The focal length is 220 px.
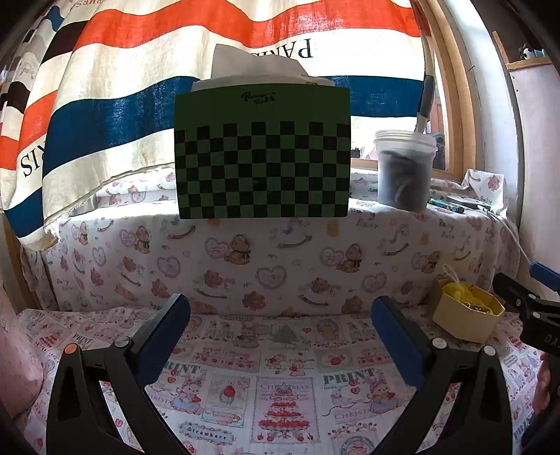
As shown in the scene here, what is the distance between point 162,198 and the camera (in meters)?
0.33

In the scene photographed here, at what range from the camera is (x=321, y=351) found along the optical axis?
209 mm

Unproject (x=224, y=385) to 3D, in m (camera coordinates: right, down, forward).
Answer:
(-0.050, 0.141, 0.160)

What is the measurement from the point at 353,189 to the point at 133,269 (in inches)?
13.97

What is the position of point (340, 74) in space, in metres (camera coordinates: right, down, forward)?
(0.087, -0.226, 0.233)

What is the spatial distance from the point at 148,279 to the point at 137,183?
0.599 ft

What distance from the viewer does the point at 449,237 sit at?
0.23 m

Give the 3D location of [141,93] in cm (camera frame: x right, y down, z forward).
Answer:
(-16.3, -16.8, 17.6)

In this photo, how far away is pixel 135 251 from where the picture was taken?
0.24 meters

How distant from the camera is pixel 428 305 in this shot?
25.8 centimetres

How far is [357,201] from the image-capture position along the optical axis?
0.910 ft

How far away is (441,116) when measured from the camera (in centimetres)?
35.0

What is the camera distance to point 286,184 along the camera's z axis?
7.78 inches

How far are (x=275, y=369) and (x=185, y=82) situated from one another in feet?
1.07

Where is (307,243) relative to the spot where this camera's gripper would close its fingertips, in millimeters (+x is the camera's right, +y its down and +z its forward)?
(33, -24, 109)

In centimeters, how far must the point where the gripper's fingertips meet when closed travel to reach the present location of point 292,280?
12.8

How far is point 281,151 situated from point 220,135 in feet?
0.20

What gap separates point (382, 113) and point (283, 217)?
215 mm

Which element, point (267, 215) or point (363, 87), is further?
point (363, 87)

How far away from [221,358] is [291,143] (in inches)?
8.88

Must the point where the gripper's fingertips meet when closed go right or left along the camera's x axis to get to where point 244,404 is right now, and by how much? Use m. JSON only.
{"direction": "left", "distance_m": 0.030}

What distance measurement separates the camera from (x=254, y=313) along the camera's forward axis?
271 millimetres

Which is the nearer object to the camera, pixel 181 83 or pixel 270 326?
pixel 181 83

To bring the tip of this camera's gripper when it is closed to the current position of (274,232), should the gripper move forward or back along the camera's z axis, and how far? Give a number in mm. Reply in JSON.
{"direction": "forward", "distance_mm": 105}
